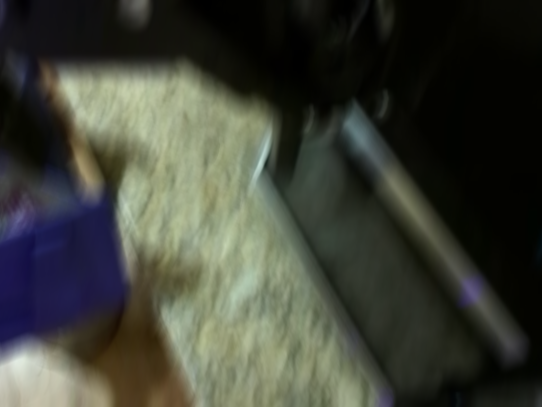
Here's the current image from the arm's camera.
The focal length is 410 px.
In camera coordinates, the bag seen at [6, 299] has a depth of 48 cm.
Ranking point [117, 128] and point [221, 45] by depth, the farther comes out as point [117, 128].
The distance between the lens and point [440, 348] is 48 cm.
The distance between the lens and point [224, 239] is 56 cm.
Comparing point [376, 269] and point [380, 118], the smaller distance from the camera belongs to point [380, 118].
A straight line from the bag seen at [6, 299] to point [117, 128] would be 27 cm long.
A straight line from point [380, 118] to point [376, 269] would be 23 cm long.
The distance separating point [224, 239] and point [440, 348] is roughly 29 cm.
